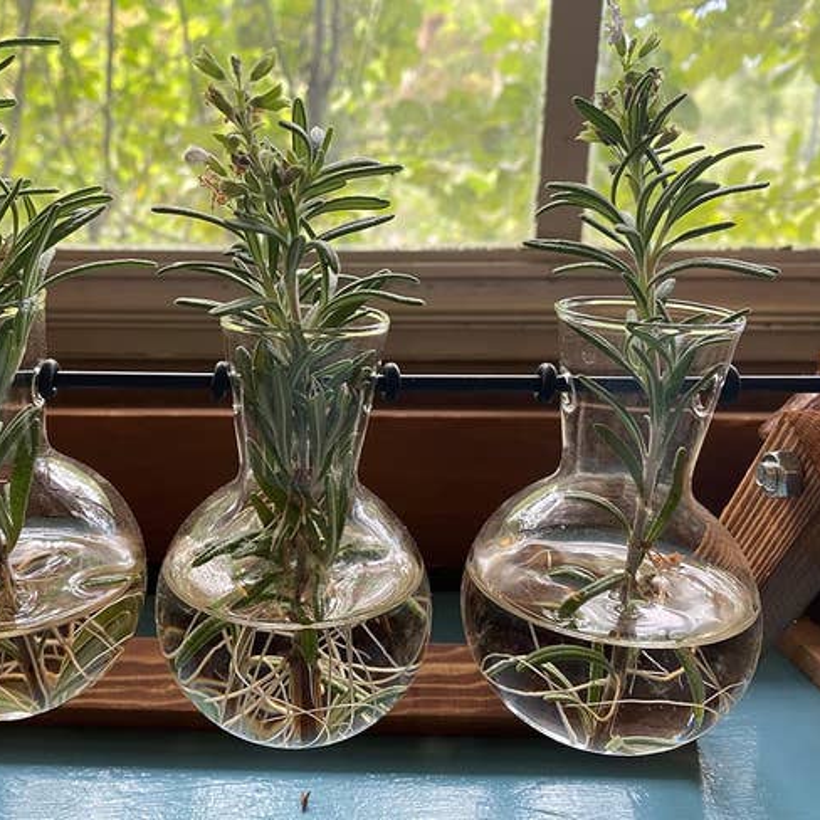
Prompt: What is the distance between the glass vase rim at (610, 323) and the glass bulb vase at (620, 546), measured point to point? Tell me briefly.
Response: Looks like 7.2cm.

Prompt: I want to know how far the glass vase rim at (610, 323) is from the camera. Tell me briefly.
Response: Roughly 42.8cm from the viewpoint.

Prompt: At what distance from the camera does the glass bulb vase at (620, 546) appear? Tell me briefly.
Response: I'd say 46.1cm.

